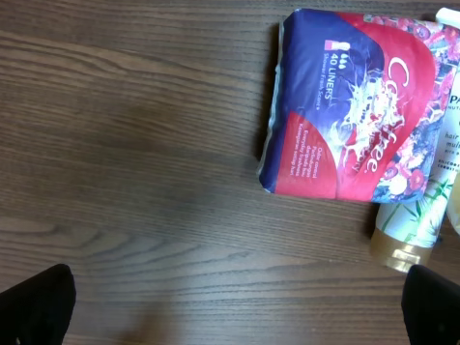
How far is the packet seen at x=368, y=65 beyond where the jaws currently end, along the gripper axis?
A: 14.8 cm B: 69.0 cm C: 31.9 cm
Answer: A
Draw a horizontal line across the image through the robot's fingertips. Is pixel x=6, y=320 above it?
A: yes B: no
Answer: B
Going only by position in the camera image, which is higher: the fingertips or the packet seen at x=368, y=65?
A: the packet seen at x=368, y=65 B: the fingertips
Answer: A
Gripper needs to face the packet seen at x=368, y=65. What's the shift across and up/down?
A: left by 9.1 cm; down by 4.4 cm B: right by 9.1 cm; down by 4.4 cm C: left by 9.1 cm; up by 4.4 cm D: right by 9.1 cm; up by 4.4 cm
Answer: D
